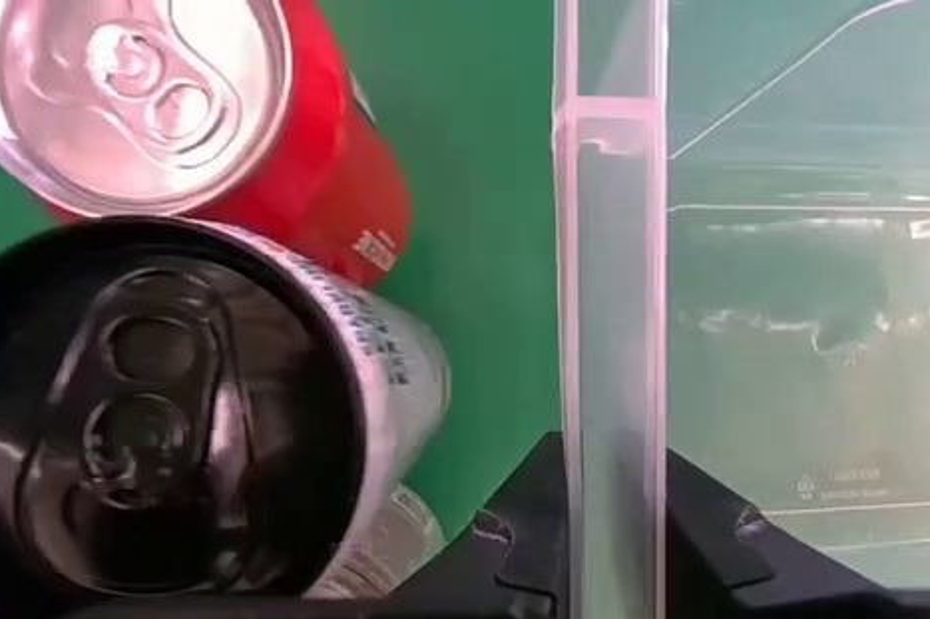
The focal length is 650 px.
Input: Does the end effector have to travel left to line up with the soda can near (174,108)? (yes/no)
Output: yes
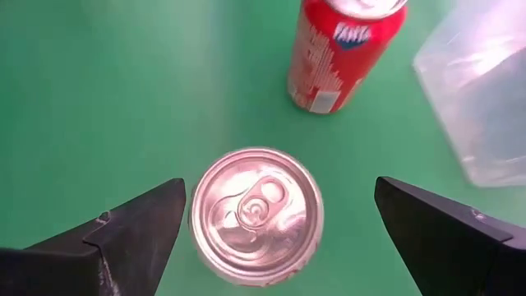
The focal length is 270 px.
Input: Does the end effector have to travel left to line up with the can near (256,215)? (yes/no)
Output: yes
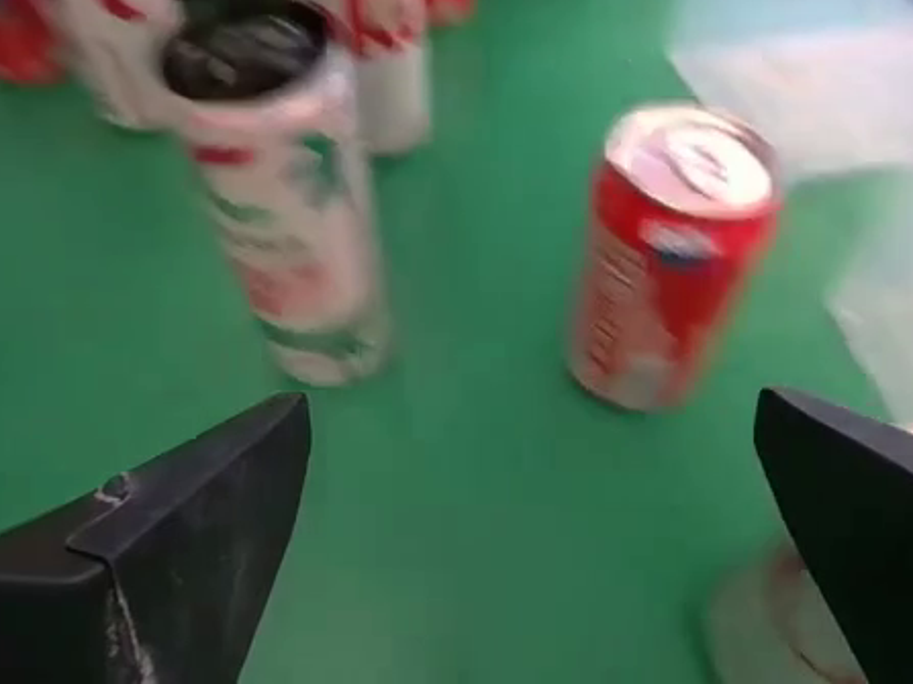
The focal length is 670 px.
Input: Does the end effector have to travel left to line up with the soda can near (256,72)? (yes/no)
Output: yes
